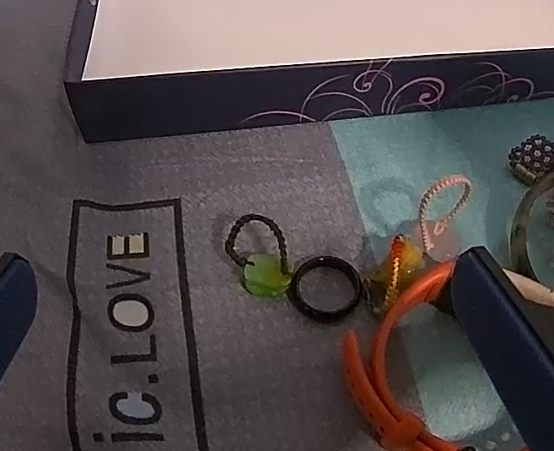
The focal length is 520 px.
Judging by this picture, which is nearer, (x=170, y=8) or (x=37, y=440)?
(x=37, y=440)

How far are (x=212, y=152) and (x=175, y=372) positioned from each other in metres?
0.088

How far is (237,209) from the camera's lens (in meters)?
0.184

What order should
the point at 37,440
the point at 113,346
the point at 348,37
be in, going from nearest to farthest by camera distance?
1. the point at 37,440
2. the point at 113,346
3. the point at 348,37

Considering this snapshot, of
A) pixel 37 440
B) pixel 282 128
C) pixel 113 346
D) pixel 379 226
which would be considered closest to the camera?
pixel 37 440

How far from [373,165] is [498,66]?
0.225 feet

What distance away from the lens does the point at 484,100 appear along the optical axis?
213 millimetres

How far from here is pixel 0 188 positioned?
0.598 feet

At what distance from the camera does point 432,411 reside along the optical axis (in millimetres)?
144

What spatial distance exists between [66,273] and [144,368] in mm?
44

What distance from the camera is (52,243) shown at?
0.171m

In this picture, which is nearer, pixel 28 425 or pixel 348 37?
pixel 28 425

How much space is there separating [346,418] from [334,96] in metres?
0.119

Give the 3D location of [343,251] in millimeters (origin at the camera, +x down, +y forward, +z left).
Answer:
(9, 176, -23)

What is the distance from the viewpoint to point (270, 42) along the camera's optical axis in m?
0.235

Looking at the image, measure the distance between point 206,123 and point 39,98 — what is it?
81 millimetres

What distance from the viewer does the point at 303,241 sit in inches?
7.00

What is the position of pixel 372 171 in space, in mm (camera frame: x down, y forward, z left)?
(-20, 195, -36)

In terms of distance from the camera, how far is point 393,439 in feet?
0.420

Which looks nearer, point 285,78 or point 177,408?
point 177,408

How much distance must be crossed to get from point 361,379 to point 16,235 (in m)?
0.126

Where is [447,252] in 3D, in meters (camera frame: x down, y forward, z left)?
(0.011, 0.171, -0.058)

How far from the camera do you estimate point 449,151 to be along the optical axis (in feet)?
0.661
